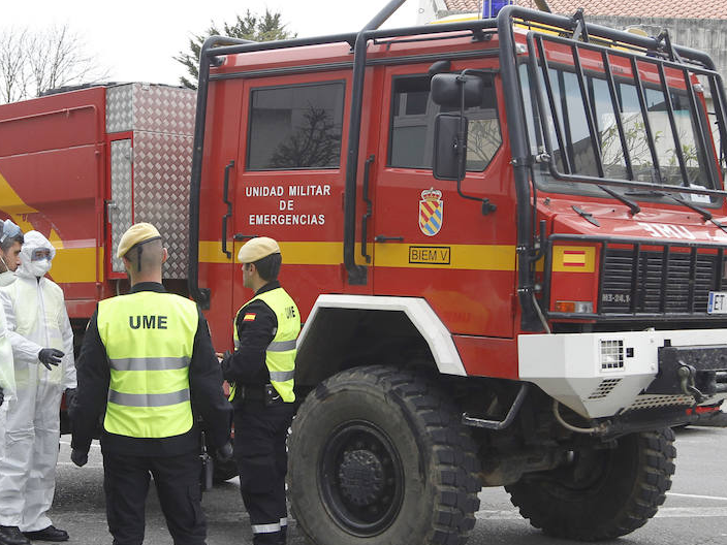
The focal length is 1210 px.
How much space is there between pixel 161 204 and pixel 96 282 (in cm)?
70

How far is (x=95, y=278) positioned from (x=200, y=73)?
1.54 m

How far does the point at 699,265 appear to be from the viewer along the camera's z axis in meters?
6.35

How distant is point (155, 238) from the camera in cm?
520

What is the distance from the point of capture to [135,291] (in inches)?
204

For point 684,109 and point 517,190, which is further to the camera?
point 684,109

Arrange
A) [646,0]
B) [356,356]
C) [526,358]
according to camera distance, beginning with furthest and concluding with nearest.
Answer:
1. [646,0]
2. [356,356]
3. [526,358]

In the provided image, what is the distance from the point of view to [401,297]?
6.28 m

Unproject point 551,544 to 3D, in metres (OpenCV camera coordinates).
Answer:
(1.14, 1.64, 7.30)

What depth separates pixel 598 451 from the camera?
7.25 m

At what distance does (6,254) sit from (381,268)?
6.82 feet

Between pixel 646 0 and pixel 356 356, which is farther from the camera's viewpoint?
pixel 646 0

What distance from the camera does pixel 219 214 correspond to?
23.8 ft

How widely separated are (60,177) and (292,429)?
2734mm

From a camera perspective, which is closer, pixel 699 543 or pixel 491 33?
pixel 491 33

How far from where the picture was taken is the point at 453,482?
19.3 feet

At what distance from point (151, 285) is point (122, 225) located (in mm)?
2531

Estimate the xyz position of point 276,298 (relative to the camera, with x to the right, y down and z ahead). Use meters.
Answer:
(-0.44, 0.13, 6.13)

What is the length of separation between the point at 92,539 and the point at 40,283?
1.59 metres

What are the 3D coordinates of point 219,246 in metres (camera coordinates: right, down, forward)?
(-0.86, -0.16, 7.22)

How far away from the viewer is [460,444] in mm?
5994

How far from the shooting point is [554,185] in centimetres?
594

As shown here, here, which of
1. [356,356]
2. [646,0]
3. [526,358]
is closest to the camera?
[526,358]
